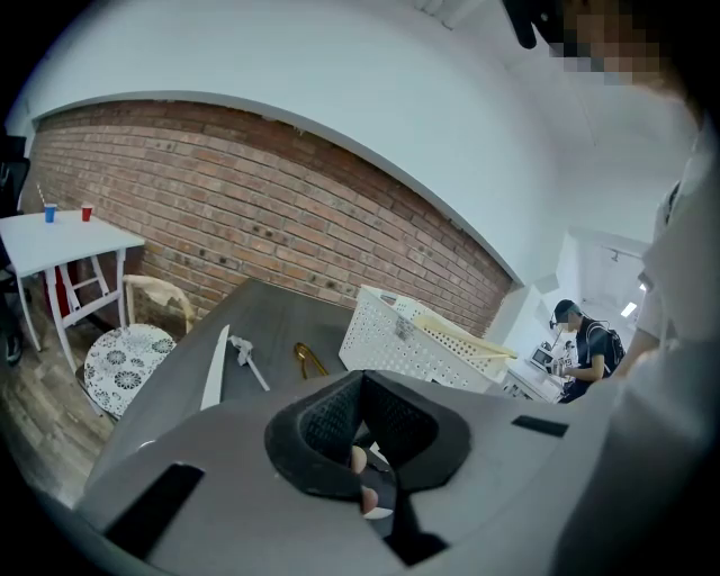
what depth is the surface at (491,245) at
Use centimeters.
Roughly 88.2 cm.
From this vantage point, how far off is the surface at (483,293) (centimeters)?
About 119.1 cm.
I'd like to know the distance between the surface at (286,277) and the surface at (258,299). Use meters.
My estimate is 0.211 m.
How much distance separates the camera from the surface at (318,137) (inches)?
About 23.1 in from the camera.
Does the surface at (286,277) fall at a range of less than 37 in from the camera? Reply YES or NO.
YES
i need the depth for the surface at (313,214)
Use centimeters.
Estimated at 69.1 cm.
